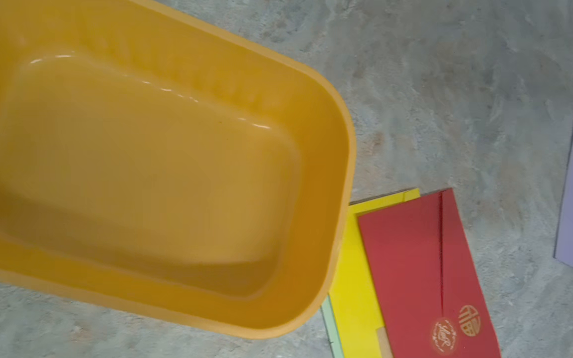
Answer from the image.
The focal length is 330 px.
estimated depth of point (6, 215)	19.7 centimeters.
estimated depth of point (520, 58)	38.7 centimeters.
estimated depth of point (261, 324)	19.2 centimeters.
estimated depth of point (258, 201)	25.8 centimeters.
estimated depth of point (263, 266)	24.9 centimeters.
estimated depth of point (430, 102)	33.7 centimeters.
measured depth of point (452, 16)	36.6 centimeters.
